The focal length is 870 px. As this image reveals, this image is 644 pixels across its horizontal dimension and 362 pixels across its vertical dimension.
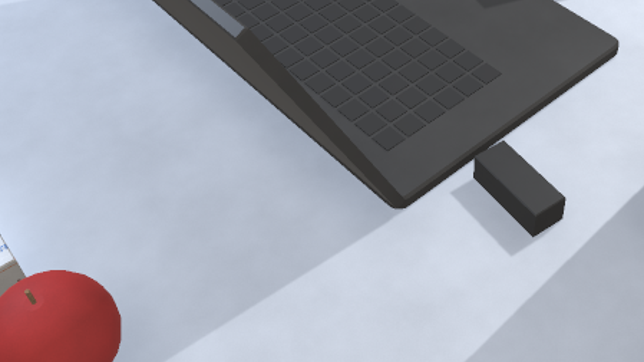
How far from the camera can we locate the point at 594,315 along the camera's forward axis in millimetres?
503

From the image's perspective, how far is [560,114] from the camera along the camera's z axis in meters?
0.61

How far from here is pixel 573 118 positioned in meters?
0.60

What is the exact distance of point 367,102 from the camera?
0.62 meters
